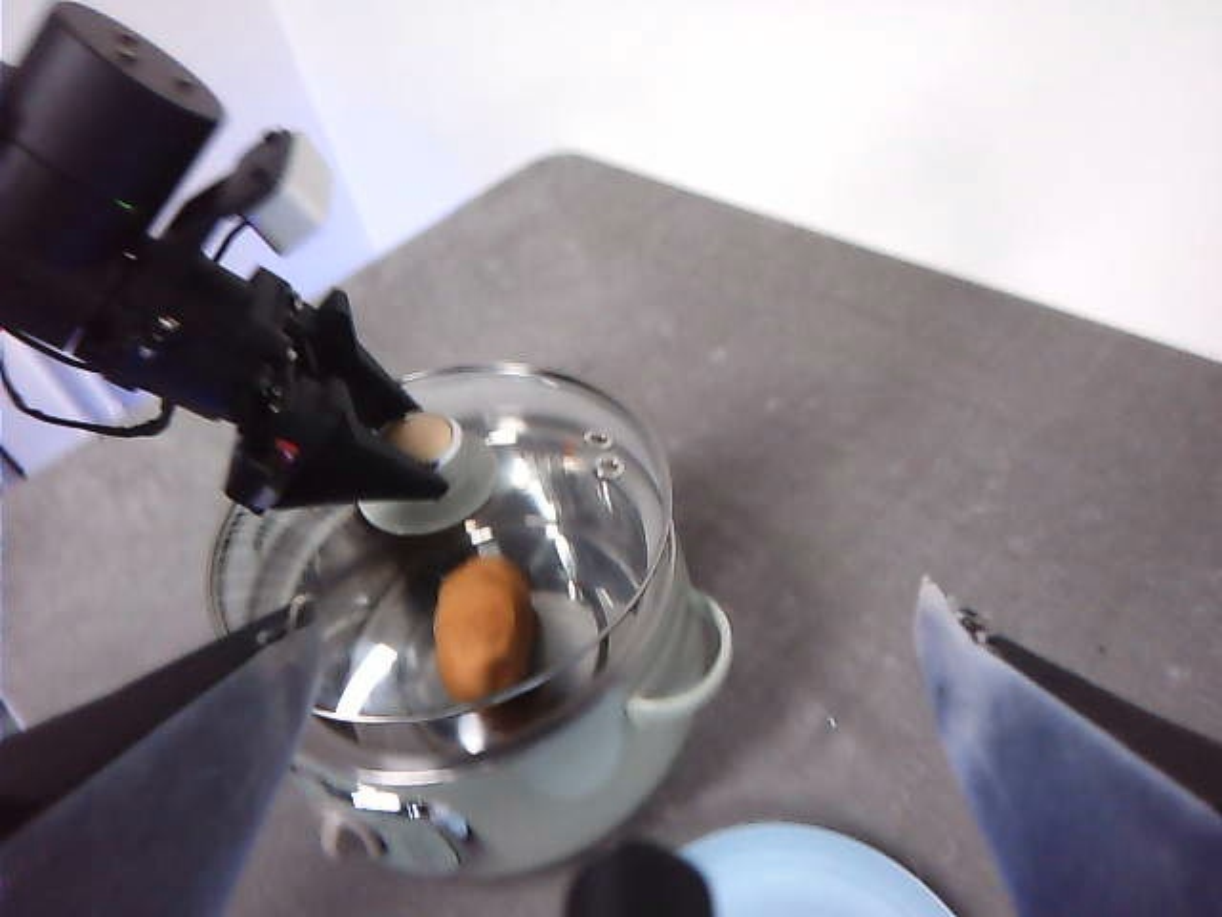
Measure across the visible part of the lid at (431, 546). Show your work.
Physical span ≈ 23.8 cm
Endpoints: (213, 559), (668, 532)
Apparent span = √((668 − 213)² + (559 − 532)²) = 456 px
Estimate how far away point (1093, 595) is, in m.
0.546
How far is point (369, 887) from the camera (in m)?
0.494
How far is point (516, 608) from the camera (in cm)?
49.1
